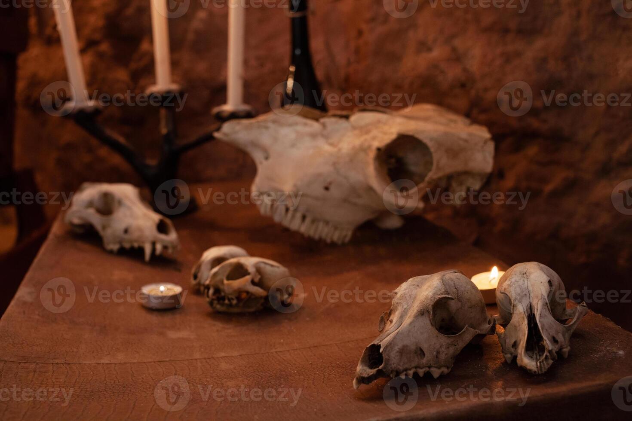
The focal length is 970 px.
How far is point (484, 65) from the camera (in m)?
1.094
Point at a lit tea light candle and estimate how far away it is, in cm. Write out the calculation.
Position in the image: (162, 296)
Endpoints: (141, 296), (183, 297)
Span in the image = √((183 − 141)² + (297 − 296)²) = 42 px
True span ≈ 3.9 cm
Depth = focal length × true span / span in the image = 970 × 3.9 / 42 = 90.1 cm
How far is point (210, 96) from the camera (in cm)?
139.0
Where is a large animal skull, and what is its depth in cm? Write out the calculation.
Position in the image: (357, 165)
Endpoints: (257, 172), (492, 153)
Span in the image = √((492 − 257)² + (172 − 153)²) = 236 px
True span ≈ 24.6 cm
Depth = focal length × true span / span in the image = 970 × 24.6 / 236 = 101.1 cm
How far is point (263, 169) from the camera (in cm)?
105.6
